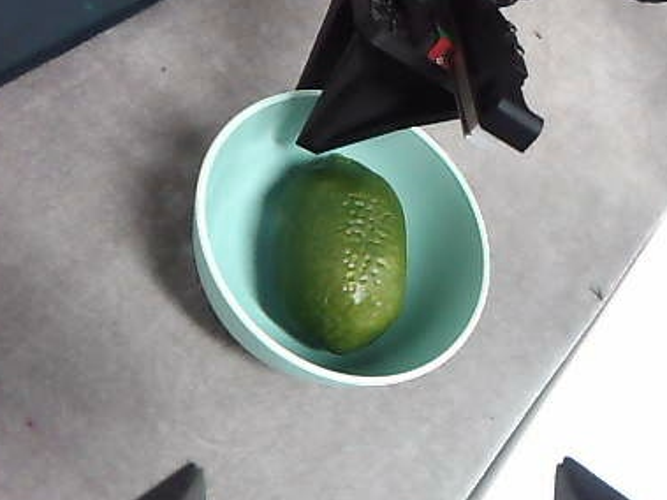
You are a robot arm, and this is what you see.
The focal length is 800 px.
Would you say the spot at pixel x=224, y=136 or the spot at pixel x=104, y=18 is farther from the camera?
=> the spot at pixel x=104, y=18
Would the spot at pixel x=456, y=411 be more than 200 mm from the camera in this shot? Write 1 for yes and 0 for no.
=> 1
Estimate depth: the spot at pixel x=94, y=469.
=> 290 mm
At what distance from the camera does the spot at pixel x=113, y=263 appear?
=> 322 mm
